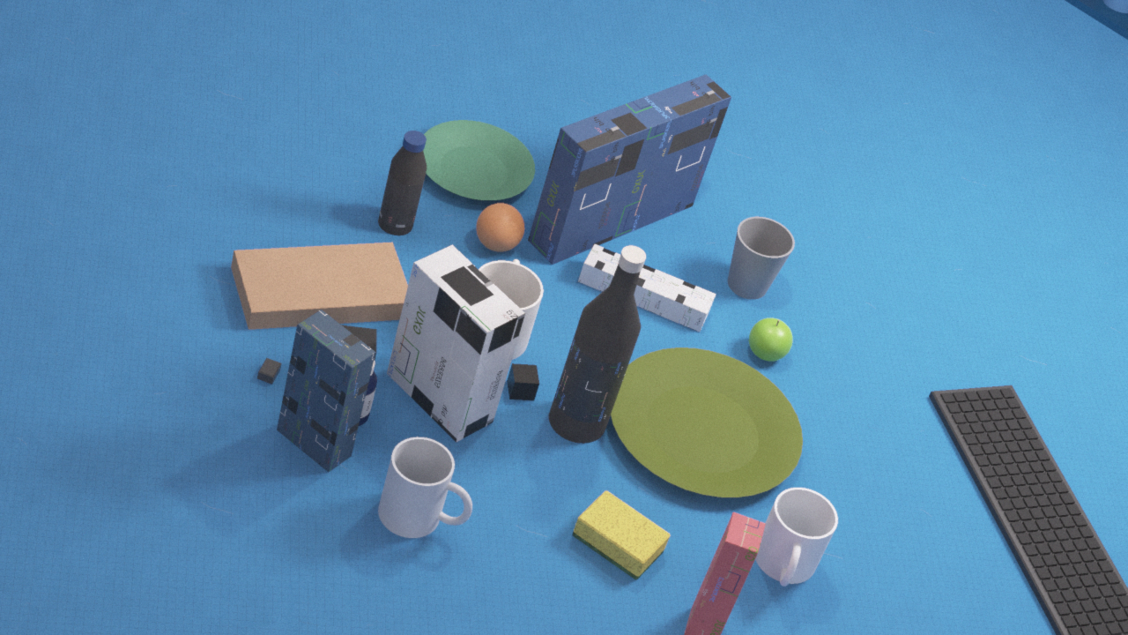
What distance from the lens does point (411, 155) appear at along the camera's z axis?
9.311ft

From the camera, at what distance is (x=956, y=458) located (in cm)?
286.3

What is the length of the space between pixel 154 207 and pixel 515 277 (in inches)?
19.60

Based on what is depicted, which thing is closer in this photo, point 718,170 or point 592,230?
point 592,230

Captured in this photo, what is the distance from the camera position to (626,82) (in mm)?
3287

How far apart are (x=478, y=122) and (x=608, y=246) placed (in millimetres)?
279

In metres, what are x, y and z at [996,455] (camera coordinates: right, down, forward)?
(0.581, 0.185, 2.859)

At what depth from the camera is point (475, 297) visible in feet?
8.46

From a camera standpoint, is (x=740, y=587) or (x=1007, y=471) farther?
(x=1007, y=471)

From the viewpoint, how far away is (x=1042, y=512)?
9.207 ft

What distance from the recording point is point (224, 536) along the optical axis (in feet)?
8.18

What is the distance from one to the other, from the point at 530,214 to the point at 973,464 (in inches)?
27.89

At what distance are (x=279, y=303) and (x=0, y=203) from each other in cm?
40.3

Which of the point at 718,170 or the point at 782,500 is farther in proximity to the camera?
the point at 718,170

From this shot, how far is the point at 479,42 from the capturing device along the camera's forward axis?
3.27 meters

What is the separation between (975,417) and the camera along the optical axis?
9.524 feet

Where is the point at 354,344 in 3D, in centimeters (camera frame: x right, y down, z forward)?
(-24.6, 3.2, 249.7)
